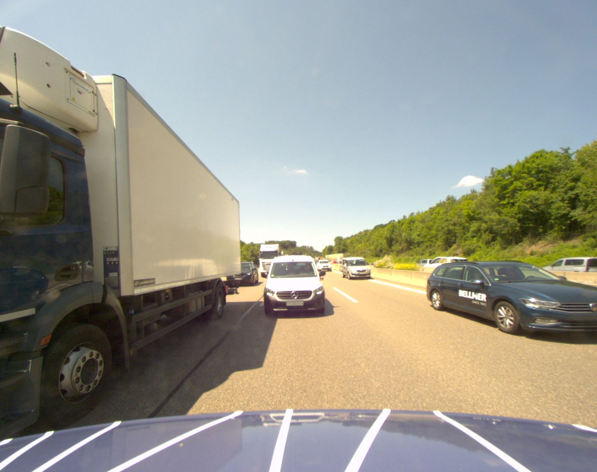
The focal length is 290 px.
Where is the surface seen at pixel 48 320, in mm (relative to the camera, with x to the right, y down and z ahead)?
(-2229, 757, 2414)

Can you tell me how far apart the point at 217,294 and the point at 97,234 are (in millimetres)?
4466

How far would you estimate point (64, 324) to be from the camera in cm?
254

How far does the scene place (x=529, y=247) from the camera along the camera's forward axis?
148ft

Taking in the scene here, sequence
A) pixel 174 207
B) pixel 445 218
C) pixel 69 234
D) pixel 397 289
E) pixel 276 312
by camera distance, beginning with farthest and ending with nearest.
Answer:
pixel 445 218
pixel 397 289
pixel 276 312
pixel 174 207
pixel 69 234

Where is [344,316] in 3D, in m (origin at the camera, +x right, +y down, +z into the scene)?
(1.33, 2.41, 8.36)

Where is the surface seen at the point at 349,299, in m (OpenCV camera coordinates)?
(2.17, 2.76, 12.20)

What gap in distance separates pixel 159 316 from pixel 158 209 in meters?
1.69

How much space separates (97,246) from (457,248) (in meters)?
72.5

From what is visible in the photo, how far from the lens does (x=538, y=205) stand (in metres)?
50.7

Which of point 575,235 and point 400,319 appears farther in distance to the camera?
point 575,235

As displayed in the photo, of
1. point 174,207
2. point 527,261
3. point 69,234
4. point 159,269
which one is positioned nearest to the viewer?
point 69,234

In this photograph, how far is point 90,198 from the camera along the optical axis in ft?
11.6

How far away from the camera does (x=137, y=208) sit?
3.92m

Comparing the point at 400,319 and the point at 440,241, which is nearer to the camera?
the point at 400,319

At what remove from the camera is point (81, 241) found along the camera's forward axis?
2.99 metres

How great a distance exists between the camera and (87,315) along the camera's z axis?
9.40 feet

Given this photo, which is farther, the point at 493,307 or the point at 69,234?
the point at 493,307

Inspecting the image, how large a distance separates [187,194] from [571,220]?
5162 centimetres

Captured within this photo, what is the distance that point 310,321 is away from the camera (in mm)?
7830

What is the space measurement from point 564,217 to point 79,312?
53105 mm

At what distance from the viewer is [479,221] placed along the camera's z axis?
2222 inches

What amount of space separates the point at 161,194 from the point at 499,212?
207 feet
